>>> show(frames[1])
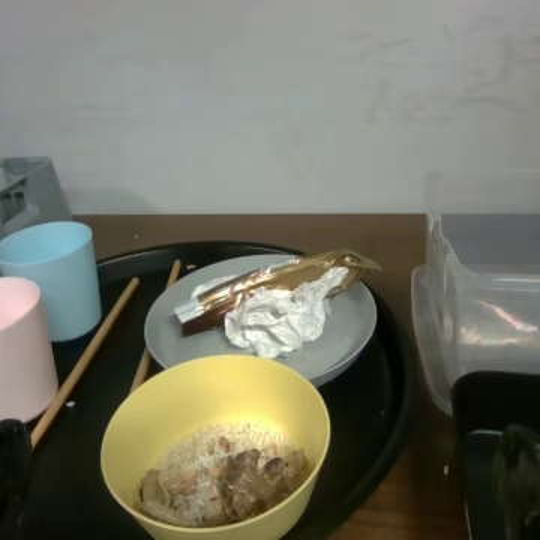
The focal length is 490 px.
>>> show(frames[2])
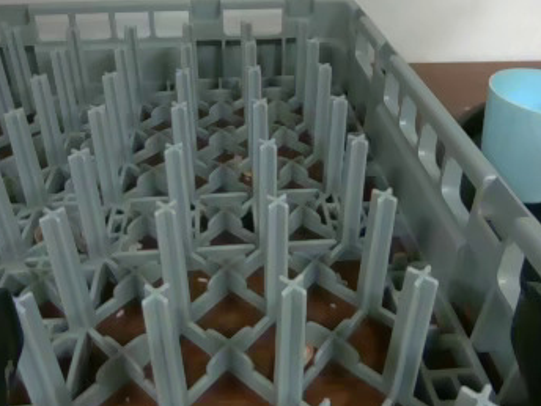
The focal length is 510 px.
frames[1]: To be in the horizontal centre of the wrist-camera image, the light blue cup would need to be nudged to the right.
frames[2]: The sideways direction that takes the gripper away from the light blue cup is left.
